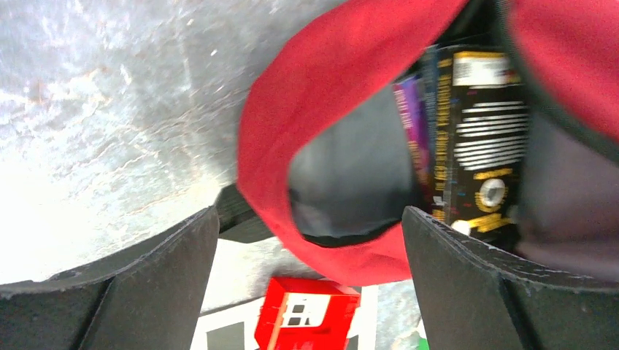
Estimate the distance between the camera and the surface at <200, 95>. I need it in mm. 248 mm.
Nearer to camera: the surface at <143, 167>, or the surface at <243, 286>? The surface at <143, 167>.
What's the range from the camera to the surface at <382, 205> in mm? 336 mm.
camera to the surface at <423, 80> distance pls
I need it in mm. 310 mm.
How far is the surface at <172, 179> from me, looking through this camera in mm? 248 mm.
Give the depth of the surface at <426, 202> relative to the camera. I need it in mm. 334 mm.
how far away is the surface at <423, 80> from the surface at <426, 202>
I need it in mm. 125 mm.
